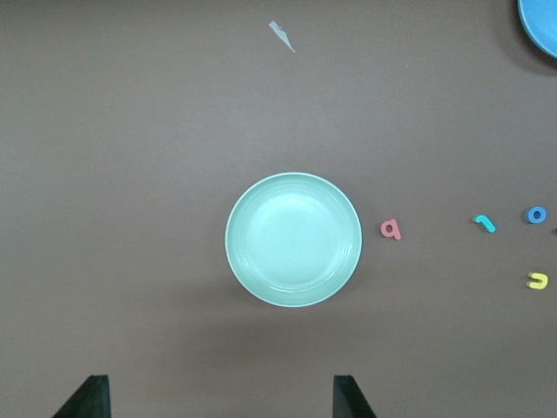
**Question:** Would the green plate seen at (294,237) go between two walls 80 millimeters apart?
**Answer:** No.

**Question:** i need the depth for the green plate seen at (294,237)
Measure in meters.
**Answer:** 0.567 meters.

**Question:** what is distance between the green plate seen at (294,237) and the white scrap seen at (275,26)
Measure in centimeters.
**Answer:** 30.4 centimeters.

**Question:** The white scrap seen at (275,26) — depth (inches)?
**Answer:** 21.3 inches.

